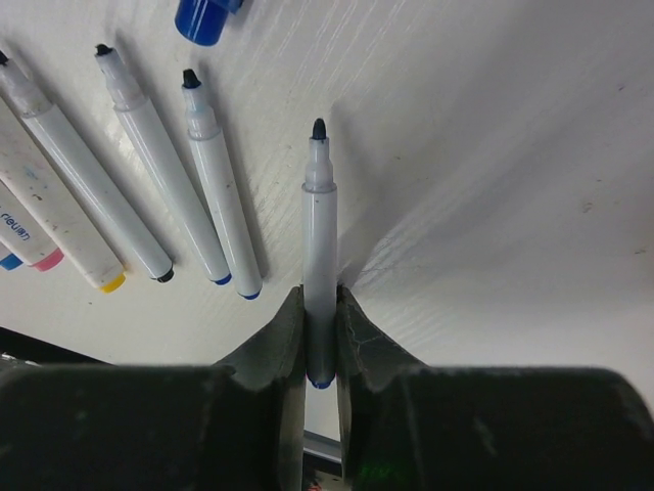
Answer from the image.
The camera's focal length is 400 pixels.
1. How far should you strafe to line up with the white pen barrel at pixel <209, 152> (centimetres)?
Left: 2.8 centimetres.
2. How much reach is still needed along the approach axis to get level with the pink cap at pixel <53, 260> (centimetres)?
1.3 centimetres.
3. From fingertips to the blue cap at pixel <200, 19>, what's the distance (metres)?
0.098 metres.
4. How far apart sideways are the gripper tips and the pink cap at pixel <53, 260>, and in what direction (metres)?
Left: 0.105 metres.
